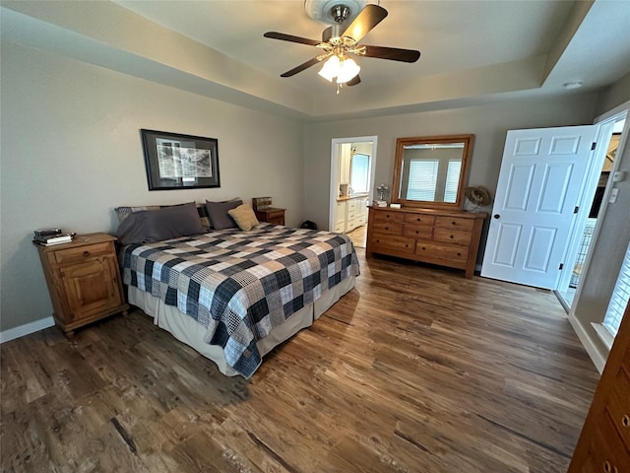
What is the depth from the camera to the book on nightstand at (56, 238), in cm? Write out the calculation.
Opposite edges: (33, 239), (75, 234)
Physical span parallel to the image plane ~ 35.7 cm
Span in the image = sqrt((75 - 33)**2 + (239 - 234)**2) = 42 px
Focal length ~ 250 px
Depth = focal length * physical span / span in the image = 250 * 35.7 / 42 = 212.5 cm
